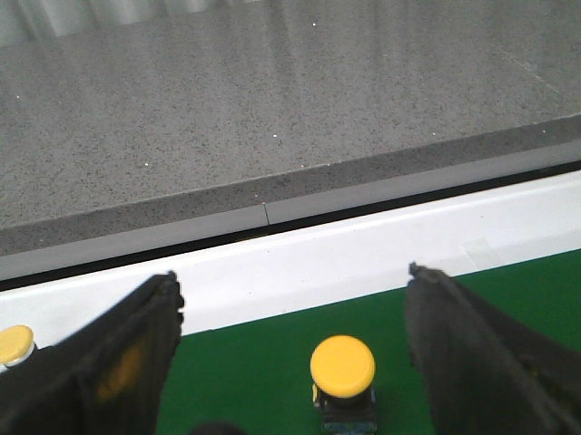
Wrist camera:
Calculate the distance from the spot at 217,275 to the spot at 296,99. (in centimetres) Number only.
26.8
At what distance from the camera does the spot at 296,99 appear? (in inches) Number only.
24.6
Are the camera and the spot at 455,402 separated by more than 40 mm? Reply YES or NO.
YES
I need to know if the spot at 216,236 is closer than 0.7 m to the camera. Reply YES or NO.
YES
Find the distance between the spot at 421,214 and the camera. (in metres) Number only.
0.557
